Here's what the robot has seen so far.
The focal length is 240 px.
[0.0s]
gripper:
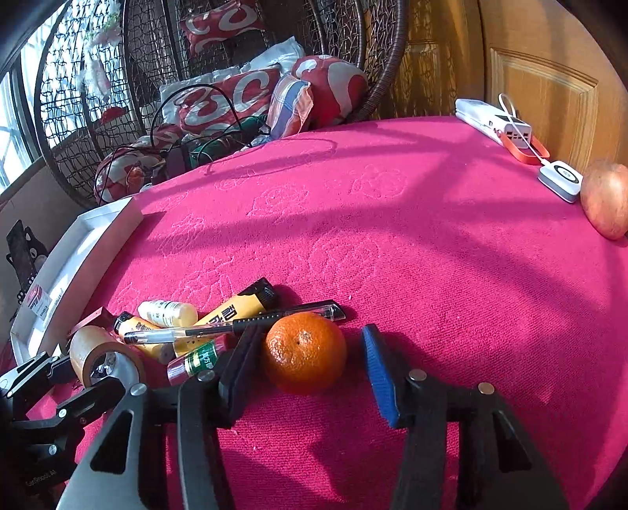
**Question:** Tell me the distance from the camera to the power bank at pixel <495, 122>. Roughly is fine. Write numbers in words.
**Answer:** two hundred thirty millimetres

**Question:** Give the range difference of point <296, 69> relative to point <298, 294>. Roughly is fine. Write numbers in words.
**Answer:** two hundred seventeen millimetres

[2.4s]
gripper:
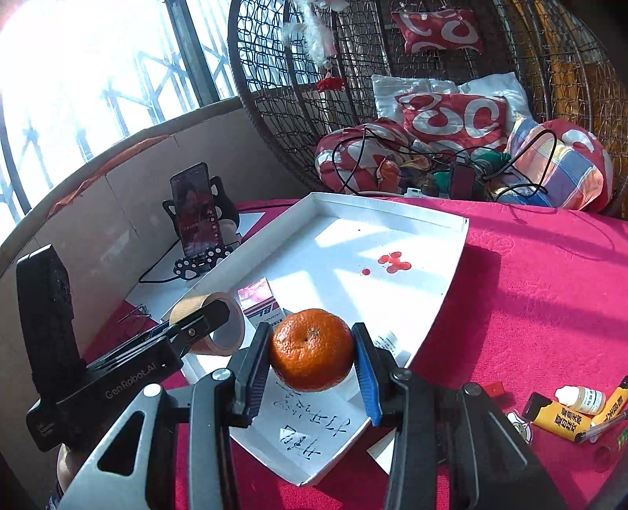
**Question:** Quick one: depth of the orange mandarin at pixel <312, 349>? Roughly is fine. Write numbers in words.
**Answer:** ninety-eight millimetres

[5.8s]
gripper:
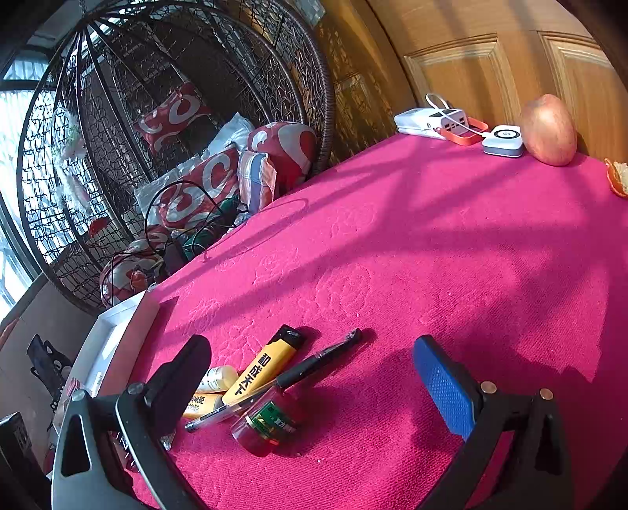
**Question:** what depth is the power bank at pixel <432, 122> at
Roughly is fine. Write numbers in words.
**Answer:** three hundred ten millimetres

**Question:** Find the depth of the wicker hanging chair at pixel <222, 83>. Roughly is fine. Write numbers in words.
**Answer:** seven hundred five millimetres

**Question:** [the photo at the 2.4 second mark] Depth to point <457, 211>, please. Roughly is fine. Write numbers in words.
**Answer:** three hundred fourteen millimetres

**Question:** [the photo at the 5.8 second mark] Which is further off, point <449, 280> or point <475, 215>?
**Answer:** point <475, 215>

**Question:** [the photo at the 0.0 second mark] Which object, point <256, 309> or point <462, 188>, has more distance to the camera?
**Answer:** point <462, 188>

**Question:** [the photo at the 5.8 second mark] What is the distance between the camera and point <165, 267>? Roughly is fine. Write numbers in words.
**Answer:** four hundred seventy-eight millimetres

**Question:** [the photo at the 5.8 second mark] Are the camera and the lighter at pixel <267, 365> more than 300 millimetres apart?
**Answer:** no

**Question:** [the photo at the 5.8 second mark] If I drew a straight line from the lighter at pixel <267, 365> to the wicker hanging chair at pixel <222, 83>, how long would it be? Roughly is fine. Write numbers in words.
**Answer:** one thousand nine millimetres

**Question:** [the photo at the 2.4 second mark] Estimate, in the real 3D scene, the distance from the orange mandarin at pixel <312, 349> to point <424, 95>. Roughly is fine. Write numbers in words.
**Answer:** eight hundred fourteen millimetres

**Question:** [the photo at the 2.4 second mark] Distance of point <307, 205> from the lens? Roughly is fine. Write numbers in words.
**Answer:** three hundred eighty-five millimetres

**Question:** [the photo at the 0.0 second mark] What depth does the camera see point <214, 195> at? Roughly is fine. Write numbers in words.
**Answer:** two hundred seventy-nine millimetres

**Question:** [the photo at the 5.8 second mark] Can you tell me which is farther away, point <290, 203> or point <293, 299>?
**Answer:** point <290, 203>

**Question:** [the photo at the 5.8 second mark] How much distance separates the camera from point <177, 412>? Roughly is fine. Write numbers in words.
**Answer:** sixty-eight millimetres

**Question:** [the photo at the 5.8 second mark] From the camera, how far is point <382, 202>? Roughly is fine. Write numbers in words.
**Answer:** two hundred sixty-five millimetres

